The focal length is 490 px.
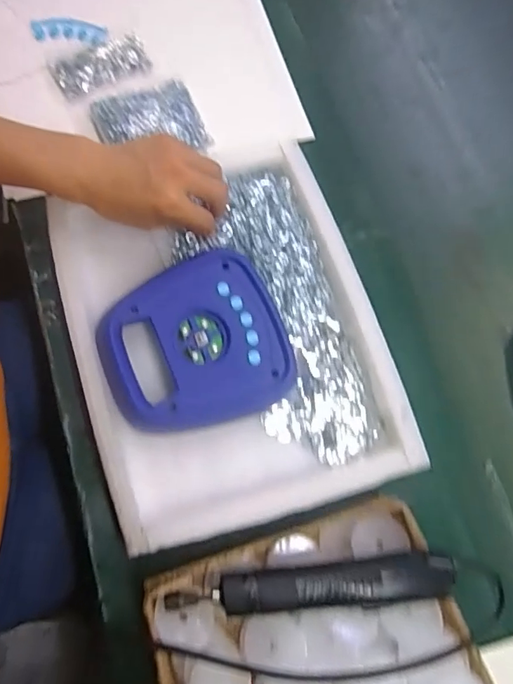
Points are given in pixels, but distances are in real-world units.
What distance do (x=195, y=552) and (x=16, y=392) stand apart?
1.001 feet

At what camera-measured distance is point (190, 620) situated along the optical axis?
1.518 feet

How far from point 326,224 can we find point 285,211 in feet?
0.15

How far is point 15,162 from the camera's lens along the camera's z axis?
404 mm

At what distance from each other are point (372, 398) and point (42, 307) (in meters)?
0.35

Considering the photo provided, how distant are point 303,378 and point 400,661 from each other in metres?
0.23

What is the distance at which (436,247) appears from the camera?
2.130ft

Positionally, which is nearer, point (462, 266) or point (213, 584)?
point (213, 584)

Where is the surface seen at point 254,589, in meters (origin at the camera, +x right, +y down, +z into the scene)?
(-0.011, 0.202, 0.466)

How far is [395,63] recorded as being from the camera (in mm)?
632

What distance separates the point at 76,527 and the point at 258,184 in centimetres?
44.6

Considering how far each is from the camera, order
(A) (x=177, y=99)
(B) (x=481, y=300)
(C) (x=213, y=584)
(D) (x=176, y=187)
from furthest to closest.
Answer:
(B) (x=481, y=300) → (A) (x=177, y=99) → (C) (x=213, y=584) → (D) (x=176, y=187)

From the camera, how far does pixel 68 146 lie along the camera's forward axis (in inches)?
16.54

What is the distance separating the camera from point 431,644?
487mm

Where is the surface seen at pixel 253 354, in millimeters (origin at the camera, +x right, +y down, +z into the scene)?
(-10, 5, 474)

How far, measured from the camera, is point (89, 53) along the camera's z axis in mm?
526

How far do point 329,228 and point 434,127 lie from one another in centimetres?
23.3

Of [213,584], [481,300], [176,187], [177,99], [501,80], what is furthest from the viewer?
[501,80]

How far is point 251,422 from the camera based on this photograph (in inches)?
20.08

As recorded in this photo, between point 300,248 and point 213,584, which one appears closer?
point 213,584

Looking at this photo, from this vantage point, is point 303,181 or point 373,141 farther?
point 373,141

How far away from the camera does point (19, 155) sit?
15.75 inches

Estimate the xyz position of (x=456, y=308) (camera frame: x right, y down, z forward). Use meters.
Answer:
(0.225, -0.052, 0.641)
